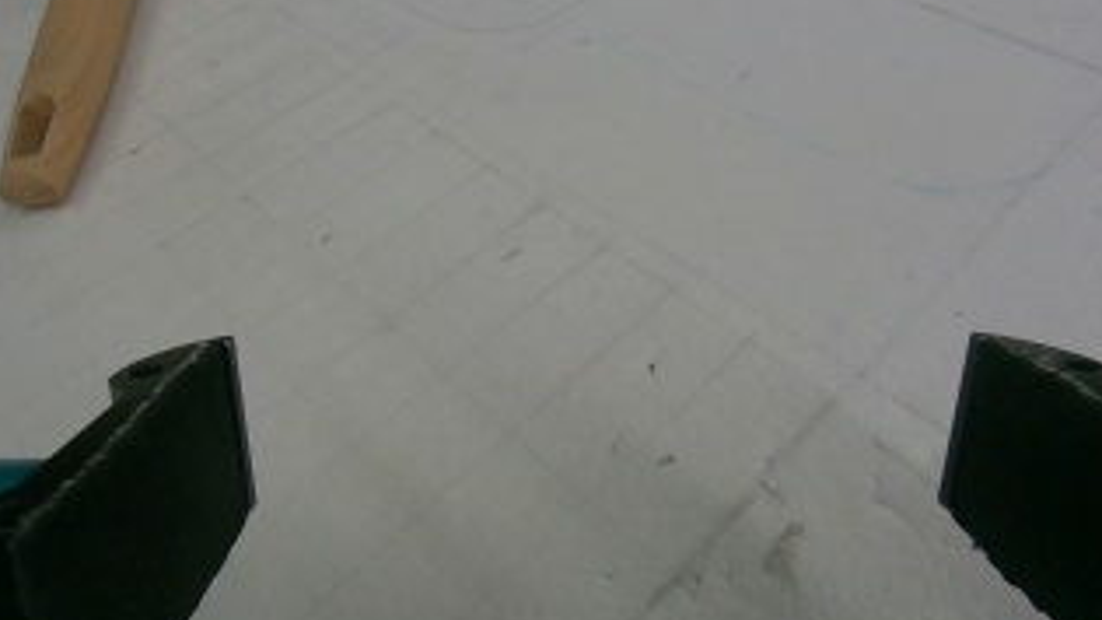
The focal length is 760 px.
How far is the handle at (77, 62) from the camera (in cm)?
20.9
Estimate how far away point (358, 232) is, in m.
0.18
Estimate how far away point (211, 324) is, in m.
0.17
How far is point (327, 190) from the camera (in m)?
0.19
